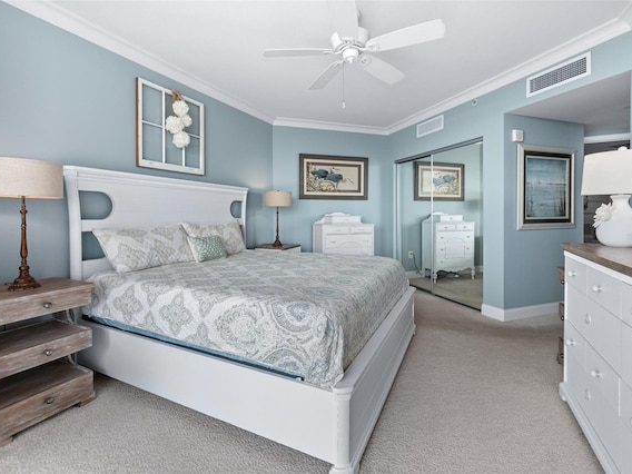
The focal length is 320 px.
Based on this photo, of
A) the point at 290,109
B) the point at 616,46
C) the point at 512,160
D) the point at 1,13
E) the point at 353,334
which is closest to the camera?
the point at 353,334

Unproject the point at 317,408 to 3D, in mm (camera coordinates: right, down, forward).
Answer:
(6, 766, 1448)

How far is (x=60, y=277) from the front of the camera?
93.8 inches

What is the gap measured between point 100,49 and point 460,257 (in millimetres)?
4578

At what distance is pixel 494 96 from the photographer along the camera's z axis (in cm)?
372

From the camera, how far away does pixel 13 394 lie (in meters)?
1.77

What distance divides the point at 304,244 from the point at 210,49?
3032 mm

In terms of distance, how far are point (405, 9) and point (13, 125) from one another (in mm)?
2816

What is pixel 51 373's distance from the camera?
6.60 feet

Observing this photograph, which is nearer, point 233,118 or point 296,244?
point 233,118

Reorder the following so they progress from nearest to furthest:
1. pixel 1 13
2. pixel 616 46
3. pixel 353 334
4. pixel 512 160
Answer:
pixel 353 334
pixel 1 13
pixel 616 46
pixel 512 160

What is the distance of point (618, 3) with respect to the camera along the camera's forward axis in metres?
2.36

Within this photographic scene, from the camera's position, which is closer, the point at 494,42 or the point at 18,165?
the point at 18,165

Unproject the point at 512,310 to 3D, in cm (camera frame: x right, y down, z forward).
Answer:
(225, 85, 377)

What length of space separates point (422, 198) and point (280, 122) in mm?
2474

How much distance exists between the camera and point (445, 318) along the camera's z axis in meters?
3.81

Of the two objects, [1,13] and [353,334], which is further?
[1,13]

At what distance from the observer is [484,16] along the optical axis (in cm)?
245

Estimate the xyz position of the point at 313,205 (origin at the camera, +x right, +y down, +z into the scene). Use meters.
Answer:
(-0.05, -0.51, 5.27)

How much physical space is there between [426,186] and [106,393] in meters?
4.51

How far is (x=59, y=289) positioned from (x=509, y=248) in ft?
13.6

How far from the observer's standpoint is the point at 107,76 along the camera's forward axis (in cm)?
272

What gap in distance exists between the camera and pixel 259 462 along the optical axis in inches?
62.4
